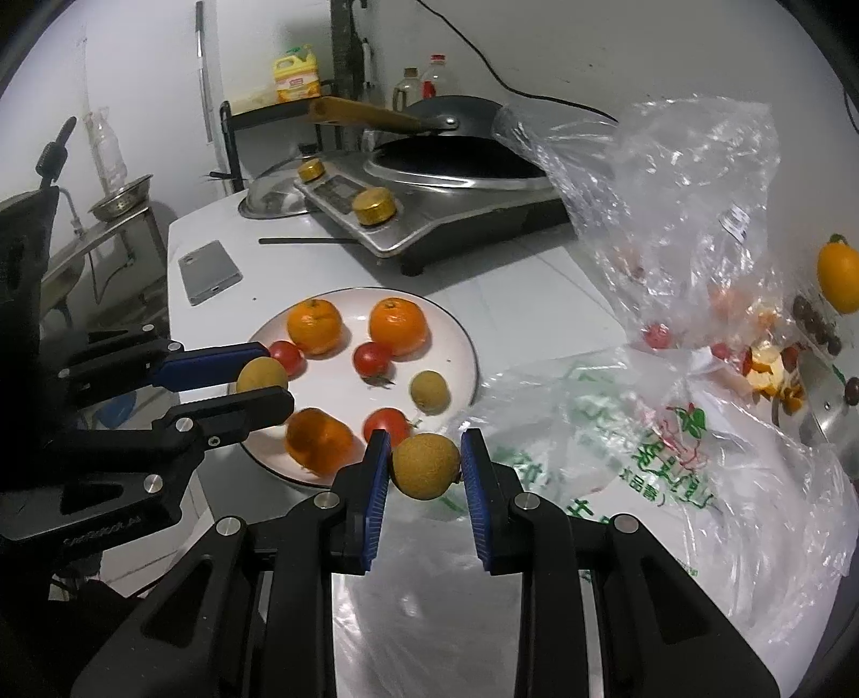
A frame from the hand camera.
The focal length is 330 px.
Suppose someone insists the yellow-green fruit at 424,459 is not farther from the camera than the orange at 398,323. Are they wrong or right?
Right

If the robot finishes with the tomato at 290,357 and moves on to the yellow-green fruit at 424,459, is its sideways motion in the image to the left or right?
Right

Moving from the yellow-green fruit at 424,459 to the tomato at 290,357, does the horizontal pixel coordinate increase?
No

